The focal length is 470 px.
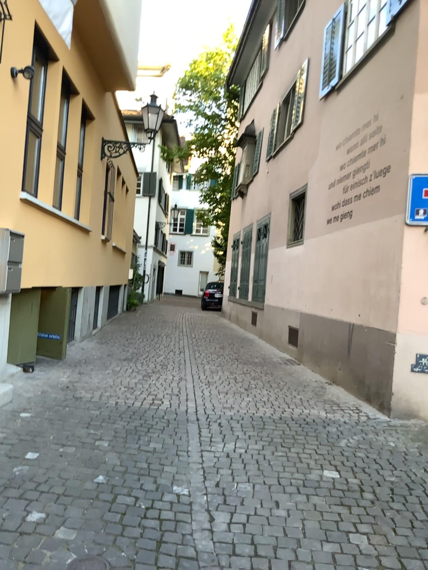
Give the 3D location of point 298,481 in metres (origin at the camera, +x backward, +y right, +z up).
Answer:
(-3.32, 0.60, -1.42)

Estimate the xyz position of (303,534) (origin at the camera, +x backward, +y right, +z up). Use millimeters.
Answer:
(-2662, 506, -1438)

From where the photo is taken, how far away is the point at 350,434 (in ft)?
14.5

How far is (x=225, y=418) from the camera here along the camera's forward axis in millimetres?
4590

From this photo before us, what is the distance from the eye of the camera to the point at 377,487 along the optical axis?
3.29 m

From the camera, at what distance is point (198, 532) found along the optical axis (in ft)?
8.51

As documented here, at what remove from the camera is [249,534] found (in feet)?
8.62

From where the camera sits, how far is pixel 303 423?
462 cm

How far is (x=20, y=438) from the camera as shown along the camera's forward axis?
3576mm

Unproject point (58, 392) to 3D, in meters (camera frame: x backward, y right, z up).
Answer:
(-4.97, -1.63, -1.19)

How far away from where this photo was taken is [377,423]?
4.79 meters

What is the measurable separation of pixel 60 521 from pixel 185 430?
1.80m

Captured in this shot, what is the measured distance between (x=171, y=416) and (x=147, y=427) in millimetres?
404

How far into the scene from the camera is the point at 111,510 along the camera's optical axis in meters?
2.70
